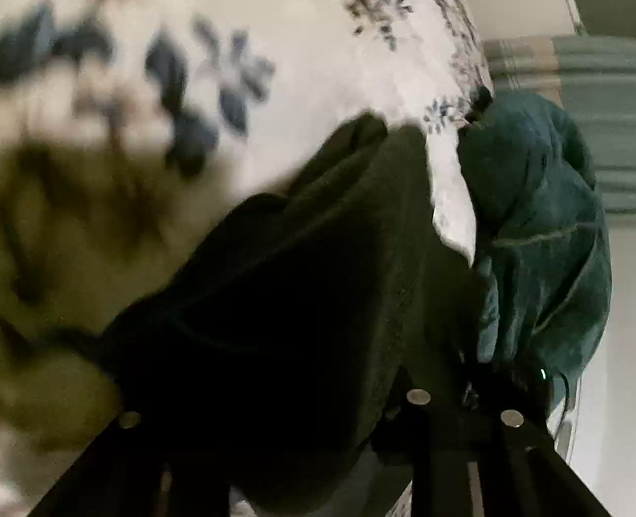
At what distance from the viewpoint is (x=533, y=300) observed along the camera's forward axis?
559 millimetres

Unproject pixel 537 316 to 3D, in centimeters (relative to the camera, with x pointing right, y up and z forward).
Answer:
(48.7, -12.9, 56.3)

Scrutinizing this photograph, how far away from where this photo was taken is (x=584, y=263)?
55.9 cm

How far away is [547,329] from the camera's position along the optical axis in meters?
0.585

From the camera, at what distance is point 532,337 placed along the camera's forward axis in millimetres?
587

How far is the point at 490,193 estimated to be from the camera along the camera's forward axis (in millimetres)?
482

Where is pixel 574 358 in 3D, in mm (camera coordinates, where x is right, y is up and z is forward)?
(655, -258, 568)

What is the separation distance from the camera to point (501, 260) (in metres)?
0.530

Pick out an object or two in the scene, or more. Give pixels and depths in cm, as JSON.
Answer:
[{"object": "teal garment", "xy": [541, 234], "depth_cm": 51.4}]

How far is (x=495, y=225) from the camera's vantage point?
0.526 meters

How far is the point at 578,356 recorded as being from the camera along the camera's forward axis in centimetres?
56.6
